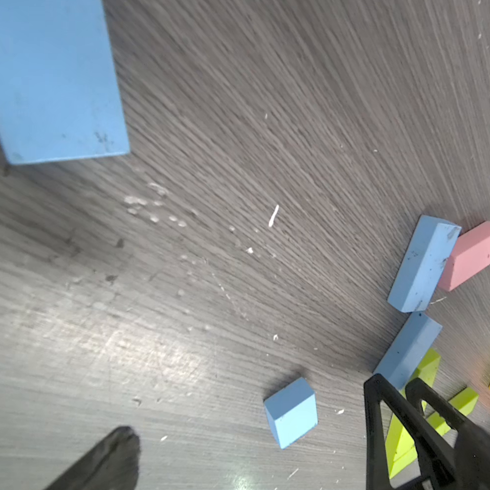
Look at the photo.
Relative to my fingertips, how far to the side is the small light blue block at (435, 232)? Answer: Right by 89 mm
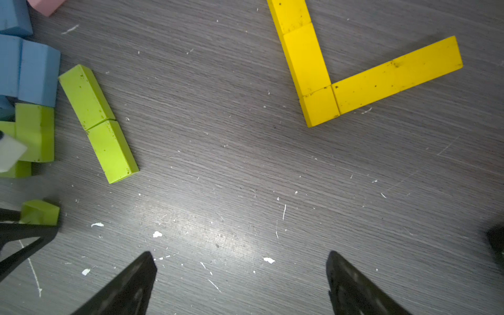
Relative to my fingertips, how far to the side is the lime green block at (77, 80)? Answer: Left by 183 mm
